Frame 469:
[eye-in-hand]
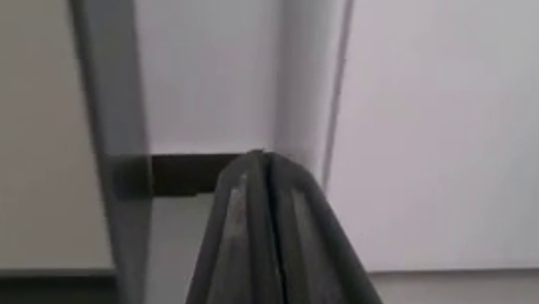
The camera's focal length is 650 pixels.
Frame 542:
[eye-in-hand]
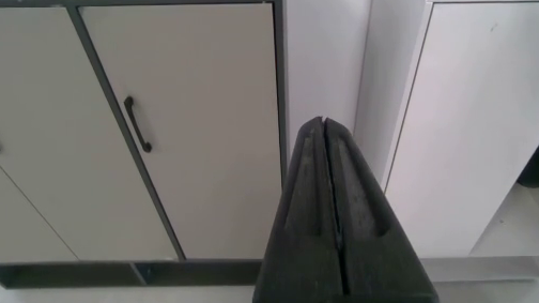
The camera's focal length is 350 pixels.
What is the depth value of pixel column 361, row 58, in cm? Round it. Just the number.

70

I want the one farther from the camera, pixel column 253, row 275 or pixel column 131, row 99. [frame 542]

pixel column 253, row 275

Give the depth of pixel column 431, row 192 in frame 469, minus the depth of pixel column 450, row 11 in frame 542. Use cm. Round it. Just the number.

16

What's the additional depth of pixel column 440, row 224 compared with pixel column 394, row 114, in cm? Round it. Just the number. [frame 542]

16

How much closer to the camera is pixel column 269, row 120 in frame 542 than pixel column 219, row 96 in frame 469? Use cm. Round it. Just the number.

25

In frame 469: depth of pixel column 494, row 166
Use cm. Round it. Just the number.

54

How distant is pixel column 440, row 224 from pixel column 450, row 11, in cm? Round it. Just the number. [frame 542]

44

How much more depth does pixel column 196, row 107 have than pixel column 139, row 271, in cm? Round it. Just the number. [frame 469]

11

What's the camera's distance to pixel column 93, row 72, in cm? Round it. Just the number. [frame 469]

46

